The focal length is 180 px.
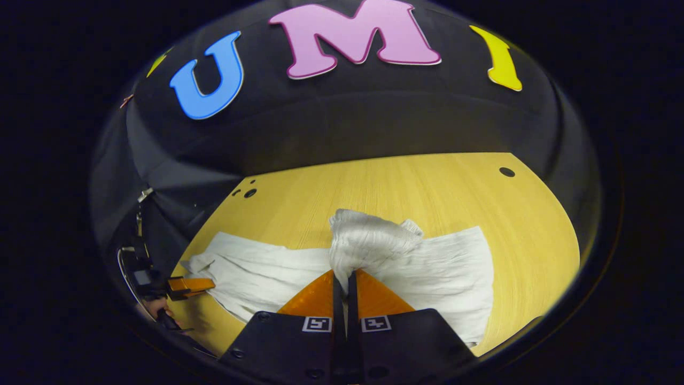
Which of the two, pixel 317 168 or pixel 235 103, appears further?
pixel 317 168

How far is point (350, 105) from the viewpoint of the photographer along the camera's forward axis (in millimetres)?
369

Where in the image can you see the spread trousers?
(454, 262)

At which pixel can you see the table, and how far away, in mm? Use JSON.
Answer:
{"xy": [427, 187], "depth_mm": 375}

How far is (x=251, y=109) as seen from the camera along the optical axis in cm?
36.0

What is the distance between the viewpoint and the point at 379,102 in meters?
0.359

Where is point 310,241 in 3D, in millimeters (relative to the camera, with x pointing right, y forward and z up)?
(-65, 329, -102)

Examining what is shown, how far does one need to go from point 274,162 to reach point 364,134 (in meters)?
0.321

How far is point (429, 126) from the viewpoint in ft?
1.342

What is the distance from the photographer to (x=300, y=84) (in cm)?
31.3

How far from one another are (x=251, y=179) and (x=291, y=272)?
53.6 cm

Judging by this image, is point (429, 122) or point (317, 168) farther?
point (317, 168)

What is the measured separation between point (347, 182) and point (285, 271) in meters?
0.302

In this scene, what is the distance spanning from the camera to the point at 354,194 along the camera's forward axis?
41.5cm

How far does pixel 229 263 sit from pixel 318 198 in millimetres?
291

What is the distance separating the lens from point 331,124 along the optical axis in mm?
421

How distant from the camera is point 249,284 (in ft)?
0.805

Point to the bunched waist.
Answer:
(368, 240)

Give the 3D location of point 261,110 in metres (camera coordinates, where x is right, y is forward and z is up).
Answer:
(-0.221, 0.370, 0.263)
